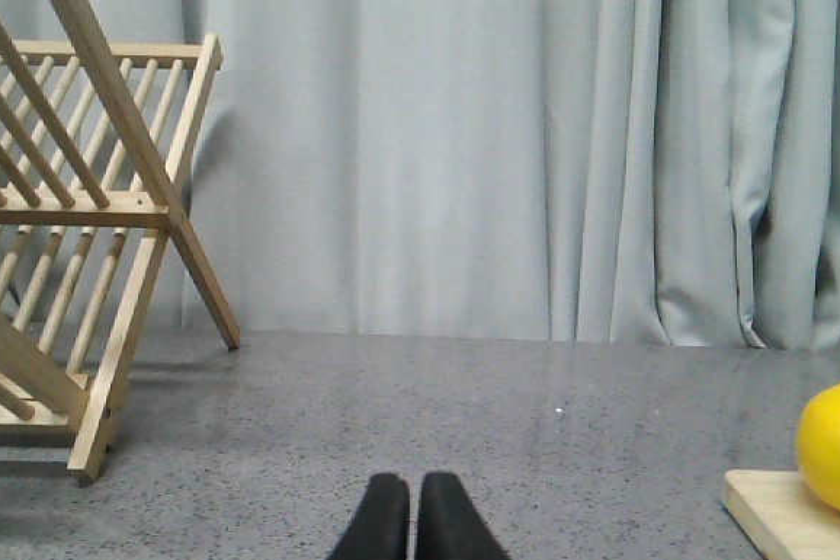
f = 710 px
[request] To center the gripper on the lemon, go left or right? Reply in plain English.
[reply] The lemon? right.
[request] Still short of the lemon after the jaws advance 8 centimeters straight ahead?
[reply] yes
